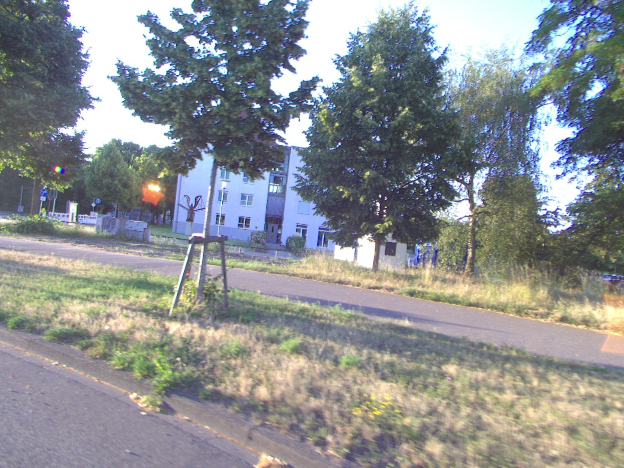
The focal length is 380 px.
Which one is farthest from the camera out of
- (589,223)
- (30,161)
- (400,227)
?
(30,161)

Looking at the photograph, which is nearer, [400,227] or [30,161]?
[400,227]

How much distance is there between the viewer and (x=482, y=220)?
20.1 meters

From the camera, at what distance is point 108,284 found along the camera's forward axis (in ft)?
25.6

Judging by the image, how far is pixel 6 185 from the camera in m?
61.4

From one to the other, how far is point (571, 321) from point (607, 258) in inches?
530

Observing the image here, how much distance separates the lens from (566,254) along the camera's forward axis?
19.6 metres

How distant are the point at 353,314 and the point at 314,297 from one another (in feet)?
6.97

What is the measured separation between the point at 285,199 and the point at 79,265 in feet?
128

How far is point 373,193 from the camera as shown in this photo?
12.3m

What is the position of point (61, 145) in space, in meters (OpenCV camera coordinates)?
(-12.95, -4.38, 20.57)

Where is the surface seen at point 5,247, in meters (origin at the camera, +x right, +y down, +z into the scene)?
(-10.72, 0.47, 13.91)

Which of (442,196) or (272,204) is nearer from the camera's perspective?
(442,196)

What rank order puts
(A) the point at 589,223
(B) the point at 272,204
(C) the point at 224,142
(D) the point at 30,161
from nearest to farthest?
(C) the point at 224,142, (A) the point at 589,223, (D) the point at 30,161, (B) the point at 272,204

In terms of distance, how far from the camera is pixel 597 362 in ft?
19.5

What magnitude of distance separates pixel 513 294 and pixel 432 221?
354 centimetres

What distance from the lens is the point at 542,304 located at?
10.5m

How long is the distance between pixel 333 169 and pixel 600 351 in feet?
28.4

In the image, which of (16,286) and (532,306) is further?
(532,306)

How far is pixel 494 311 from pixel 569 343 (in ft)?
9.12

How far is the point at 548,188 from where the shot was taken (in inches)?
728

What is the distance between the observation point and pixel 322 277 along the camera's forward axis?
12.8 metres

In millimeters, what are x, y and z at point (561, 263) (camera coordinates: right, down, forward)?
(12225, 1388, 18376)
